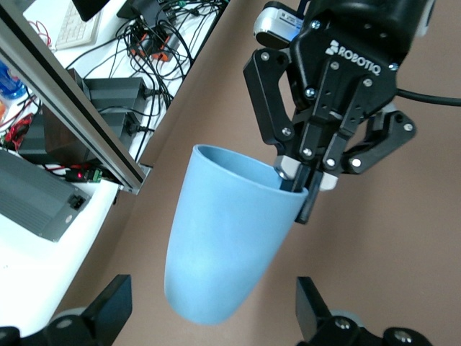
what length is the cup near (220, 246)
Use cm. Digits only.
13.6

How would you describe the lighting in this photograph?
Bright and fairly even

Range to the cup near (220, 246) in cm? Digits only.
18.8

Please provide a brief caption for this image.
Robotic gripper holding a blue cup

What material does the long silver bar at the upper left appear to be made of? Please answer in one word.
Metal

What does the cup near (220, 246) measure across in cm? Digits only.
7.8

